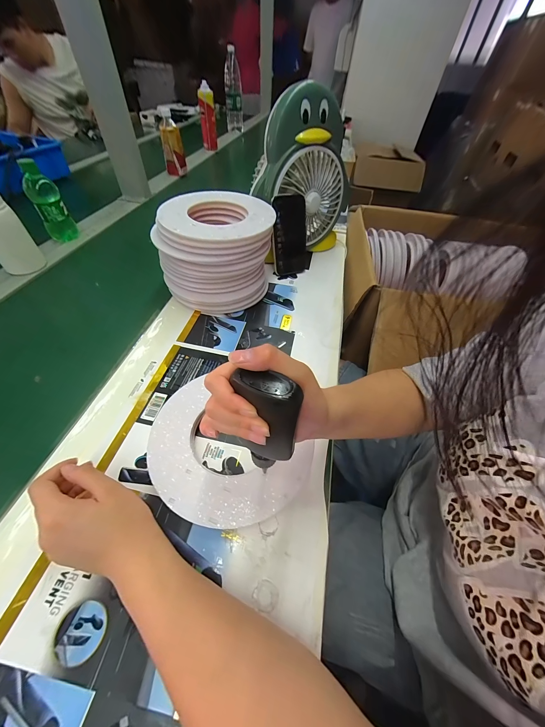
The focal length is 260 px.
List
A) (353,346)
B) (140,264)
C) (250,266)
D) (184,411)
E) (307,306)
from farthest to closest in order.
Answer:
(140,264) > (353,346) > (307,306) > (250,266) > (184,411)

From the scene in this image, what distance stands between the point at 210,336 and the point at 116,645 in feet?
1.229

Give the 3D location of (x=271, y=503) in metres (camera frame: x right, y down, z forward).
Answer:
(-0.001, 0.146, 0.269)

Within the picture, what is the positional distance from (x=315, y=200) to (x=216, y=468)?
1.840 ft

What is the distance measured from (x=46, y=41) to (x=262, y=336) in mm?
2381

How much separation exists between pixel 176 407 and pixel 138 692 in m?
0.242

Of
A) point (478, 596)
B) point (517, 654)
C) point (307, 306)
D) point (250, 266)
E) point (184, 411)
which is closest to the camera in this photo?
point (517, 654)

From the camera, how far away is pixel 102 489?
0.239 meters

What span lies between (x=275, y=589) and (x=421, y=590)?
198 millimetres

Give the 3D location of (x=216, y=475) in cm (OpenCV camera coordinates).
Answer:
(-6.2, 12.4, 28.3)

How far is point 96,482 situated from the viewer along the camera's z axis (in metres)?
0.241

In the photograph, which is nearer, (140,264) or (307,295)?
(307,295)

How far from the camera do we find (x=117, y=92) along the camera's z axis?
2.276 ft

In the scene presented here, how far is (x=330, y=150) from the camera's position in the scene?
51.6cm

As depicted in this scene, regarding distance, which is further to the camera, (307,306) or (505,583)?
(307,306)

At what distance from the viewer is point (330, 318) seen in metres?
0.519

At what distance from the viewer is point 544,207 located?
46.36 inches

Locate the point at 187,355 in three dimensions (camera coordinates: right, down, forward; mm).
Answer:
(-141, -13, 424)

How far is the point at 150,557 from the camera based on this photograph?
21.6 cm

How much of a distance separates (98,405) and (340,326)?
0.428m

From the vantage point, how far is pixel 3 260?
1.765 ft

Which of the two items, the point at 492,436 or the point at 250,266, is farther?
the point at 250,266

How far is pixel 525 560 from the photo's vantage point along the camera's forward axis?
7.68 inches
